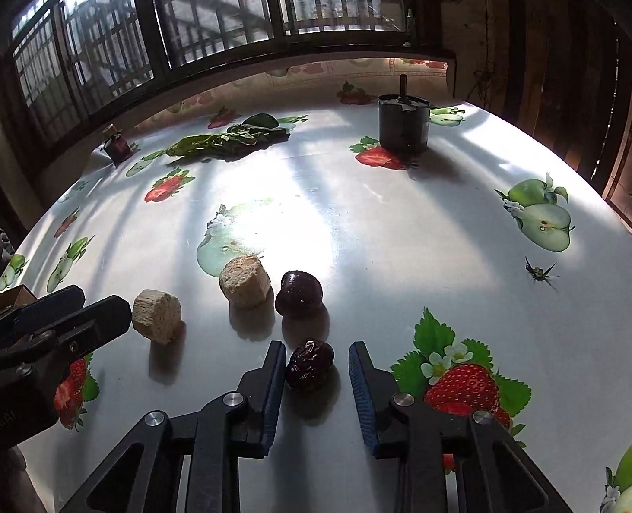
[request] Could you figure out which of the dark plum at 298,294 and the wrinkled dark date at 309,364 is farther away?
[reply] dark plum
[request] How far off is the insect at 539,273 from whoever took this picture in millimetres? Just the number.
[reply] 138
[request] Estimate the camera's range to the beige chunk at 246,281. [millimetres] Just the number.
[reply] 139
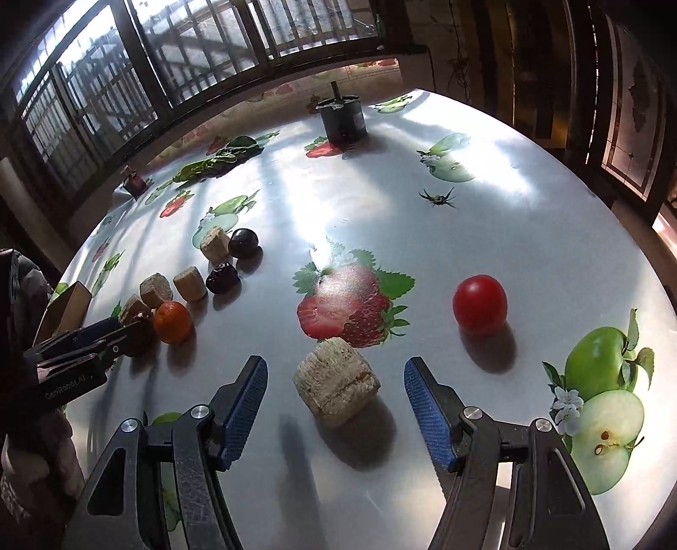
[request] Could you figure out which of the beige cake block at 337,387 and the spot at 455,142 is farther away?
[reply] spot at 455,142
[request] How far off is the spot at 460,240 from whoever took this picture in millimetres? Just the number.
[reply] 164
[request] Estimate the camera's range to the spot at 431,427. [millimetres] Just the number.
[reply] 79
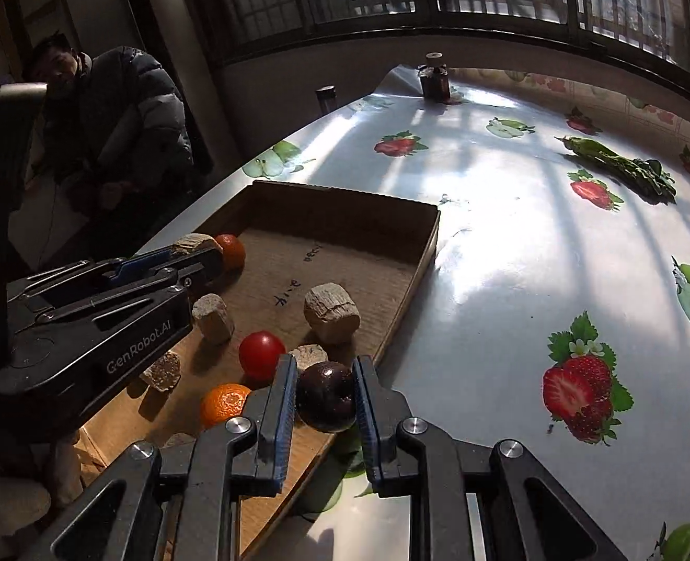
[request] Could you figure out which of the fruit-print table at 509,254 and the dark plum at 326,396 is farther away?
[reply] fruit-print table
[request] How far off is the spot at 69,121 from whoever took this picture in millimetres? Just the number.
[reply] 648
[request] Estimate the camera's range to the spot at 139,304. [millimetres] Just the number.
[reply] 105
